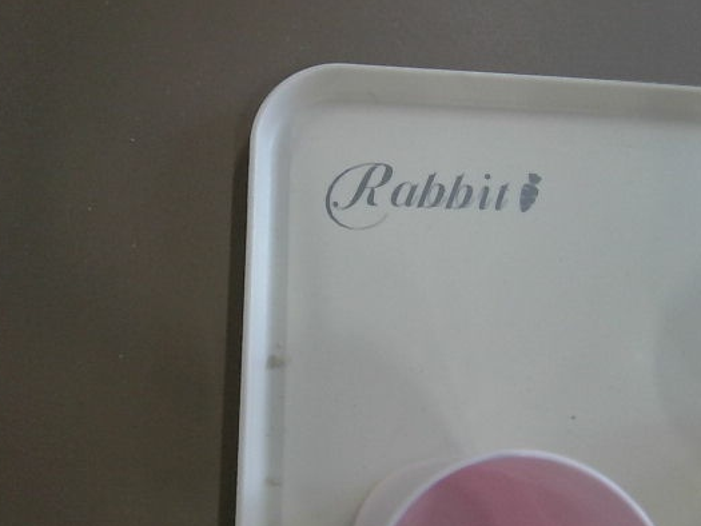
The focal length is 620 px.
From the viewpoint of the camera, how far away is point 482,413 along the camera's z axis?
0.230 meters

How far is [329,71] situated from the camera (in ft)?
0.790

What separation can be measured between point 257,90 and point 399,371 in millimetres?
124

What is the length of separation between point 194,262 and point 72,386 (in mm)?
60

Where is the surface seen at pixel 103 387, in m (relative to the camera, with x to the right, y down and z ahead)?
(-0.086, 0.044, 0.216)

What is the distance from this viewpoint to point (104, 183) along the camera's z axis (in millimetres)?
232

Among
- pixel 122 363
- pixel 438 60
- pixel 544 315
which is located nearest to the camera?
pixel 122 363

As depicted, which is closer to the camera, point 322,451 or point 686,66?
point 322,451

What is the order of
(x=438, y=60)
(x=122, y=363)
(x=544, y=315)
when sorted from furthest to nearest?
(x=438, y=60) > (x=544, y=315) > (x=122, y=363)

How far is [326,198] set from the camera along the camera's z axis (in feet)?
0.790

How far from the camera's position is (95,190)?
0.757 feet

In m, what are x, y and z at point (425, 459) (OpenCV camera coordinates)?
(0.027, 0.071, 0.223)

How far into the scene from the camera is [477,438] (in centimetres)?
22.8

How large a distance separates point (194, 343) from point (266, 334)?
26 millimetres

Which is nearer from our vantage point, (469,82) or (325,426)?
(325,426)

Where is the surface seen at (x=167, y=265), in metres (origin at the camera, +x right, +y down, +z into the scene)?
(-0.067, 0.001, 0.228)

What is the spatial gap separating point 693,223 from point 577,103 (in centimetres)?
6.9

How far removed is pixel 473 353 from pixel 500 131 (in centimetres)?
9.2

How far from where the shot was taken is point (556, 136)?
0.853ft

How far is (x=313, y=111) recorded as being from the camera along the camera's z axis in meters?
0.246

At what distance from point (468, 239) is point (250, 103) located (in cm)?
10.2

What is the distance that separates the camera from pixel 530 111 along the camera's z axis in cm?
26.1

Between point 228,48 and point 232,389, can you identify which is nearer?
point 232,389
